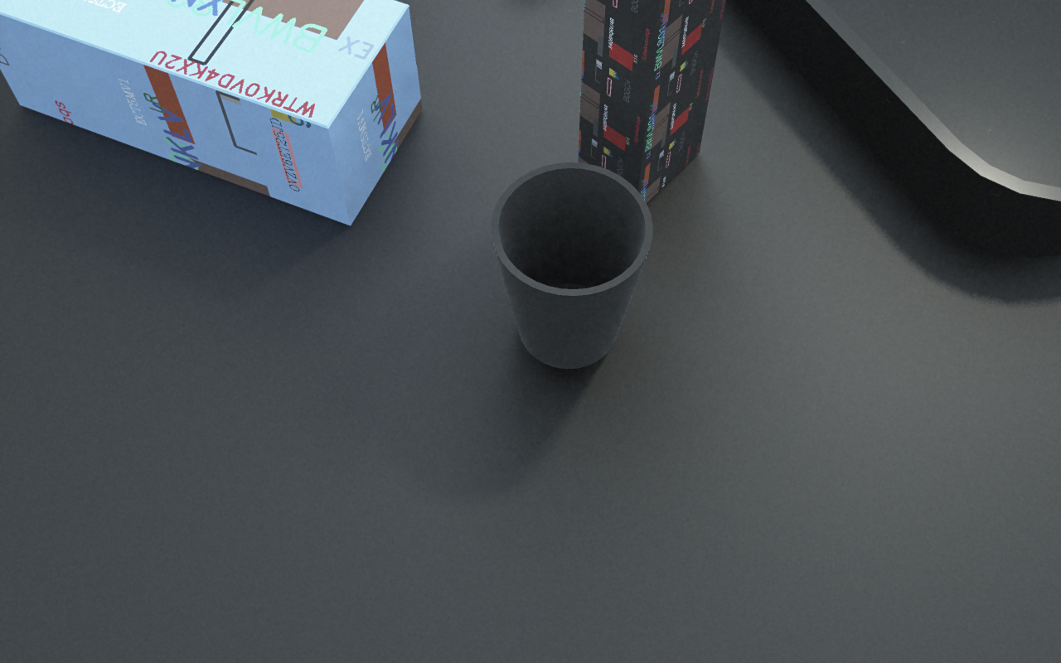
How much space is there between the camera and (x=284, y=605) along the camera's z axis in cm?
50.4

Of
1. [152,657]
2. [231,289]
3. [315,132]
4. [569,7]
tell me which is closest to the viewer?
[152,657]

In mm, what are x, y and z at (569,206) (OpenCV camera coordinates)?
(17, -53, 534)

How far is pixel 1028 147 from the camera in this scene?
613 millimetres

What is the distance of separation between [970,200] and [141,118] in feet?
1.276

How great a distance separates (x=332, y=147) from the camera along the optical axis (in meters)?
0.544

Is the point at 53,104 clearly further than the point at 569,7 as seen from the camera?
No

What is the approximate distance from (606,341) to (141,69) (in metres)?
0.240

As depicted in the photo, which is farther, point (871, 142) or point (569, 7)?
point (569, 7)

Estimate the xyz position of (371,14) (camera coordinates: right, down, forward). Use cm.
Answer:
(-7.2, -14.4, 56.5)

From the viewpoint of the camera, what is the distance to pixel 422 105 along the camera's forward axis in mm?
633

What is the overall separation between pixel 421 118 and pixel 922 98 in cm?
25.3

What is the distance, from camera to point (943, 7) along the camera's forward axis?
0.660m

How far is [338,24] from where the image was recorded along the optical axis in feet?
1.844

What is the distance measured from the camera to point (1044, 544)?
0.514 metres

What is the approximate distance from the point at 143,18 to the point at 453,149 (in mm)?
156

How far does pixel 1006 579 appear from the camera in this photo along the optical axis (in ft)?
1.662
